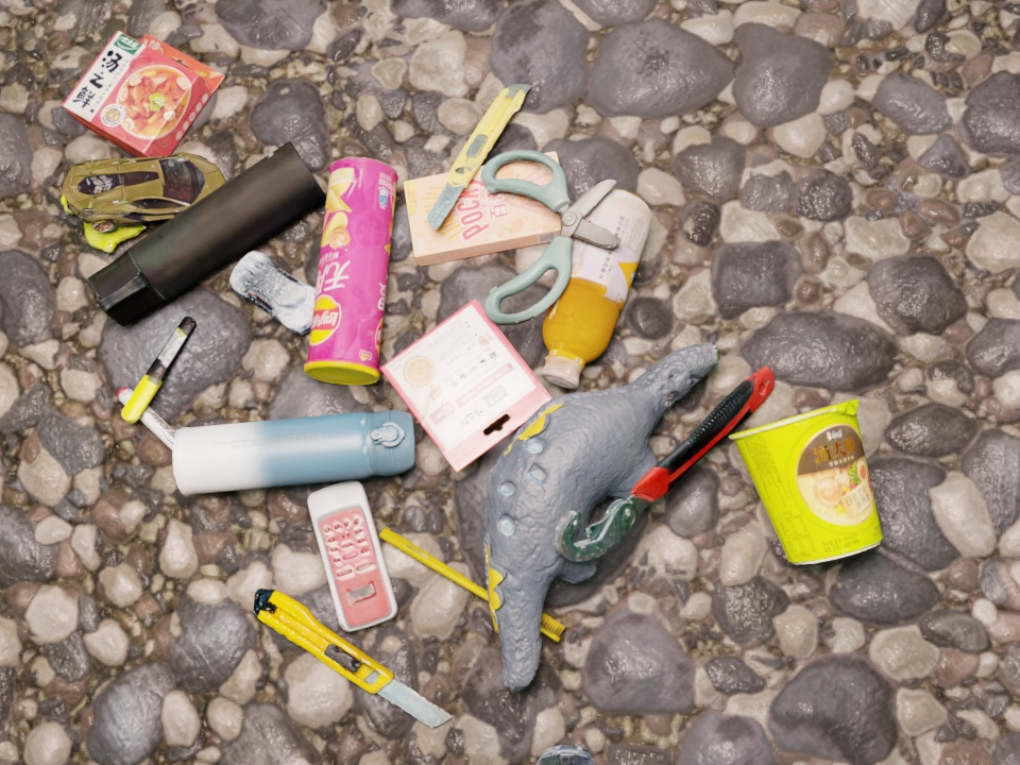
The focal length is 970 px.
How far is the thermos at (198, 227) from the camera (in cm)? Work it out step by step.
Opposite edges: (101, 306), (310, 170)
Real span parallel to the image plane ≈ 24.6 cm
Span in pixels = √((310 - 101)² + (306 - 170)²) = 249 px
Depth = focal length · real span / span in pixels = 970 · 24.6 / 249 = 95.8 cm
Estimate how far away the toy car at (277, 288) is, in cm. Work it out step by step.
Opposite edges: (233, 268), (312, 323)
Real span parallel to the image plane ≈ 9.6 cm
Span in pixels = √((312 - 233)² + (323 - 268)²) = 96 px
Depth = focal length · real span / span in pixels = 970 · 9.6 / 96 = 97.0 cm
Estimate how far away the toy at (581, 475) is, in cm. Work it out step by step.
Opposite edges: (702, 342), (504, 686)
Real span parallel to the image plane ≈ 35.1 cm
Span in pixels = √((702 - 504)² + (686 - 342)²) = 397 px
Depth = focal length · real span / span in pixels = 970 · 35.1 / 397 = 85.8 cm
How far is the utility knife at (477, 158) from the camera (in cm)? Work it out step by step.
Opposite edges: (520, 84), (427, 222)
Real span parallel to the image plane ≈ 16.5 cm
Span in pixels = √((520 - 427)² + (222 - 84)²) = 166 px
Depth = focal length · real span / span in pixels = 970 · 16.5 / 166 = 96.4 cm
